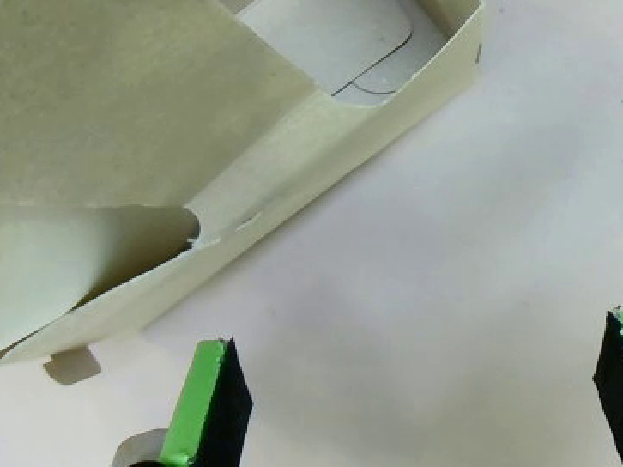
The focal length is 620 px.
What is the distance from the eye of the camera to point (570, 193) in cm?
22.2

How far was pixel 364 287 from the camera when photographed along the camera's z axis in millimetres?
243

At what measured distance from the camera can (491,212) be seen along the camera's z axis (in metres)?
0.230

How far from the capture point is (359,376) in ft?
0.801

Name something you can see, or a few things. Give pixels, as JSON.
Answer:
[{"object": "carrier", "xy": [354, 119]}]

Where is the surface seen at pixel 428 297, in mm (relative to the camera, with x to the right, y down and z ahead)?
(45, 25, 237)

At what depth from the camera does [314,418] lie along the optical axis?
24.9 cm

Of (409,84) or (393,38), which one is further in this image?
(393,38)

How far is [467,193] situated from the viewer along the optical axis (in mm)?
232

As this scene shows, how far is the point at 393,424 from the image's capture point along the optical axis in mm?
241

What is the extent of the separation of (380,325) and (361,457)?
0.057 metres

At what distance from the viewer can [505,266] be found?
0.229 m

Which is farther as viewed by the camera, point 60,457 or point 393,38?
point 60,457

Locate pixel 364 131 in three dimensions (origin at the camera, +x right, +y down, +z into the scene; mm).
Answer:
(17, -33, 199)

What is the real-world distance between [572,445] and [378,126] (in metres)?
0.146

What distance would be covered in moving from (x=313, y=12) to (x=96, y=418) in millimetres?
208

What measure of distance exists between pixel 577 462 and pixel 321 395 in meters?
0.107
